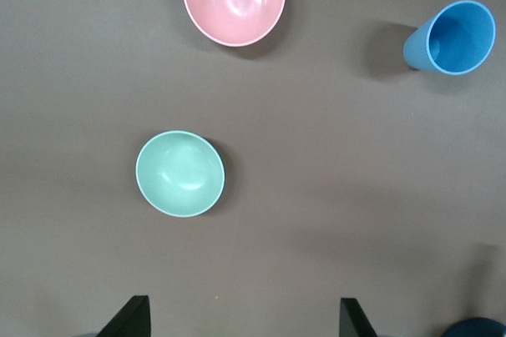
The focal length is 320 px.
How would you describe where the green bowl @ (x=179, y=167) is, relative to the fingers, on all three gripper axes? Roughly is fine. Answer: Left 5 inches; up 2 inches; forward 15 inches.
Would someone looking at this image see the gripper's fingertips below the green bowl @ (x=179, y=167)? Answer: Yes.
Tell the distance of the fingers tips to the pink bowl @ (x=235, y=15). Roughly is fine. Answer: Approximately 17 inches.
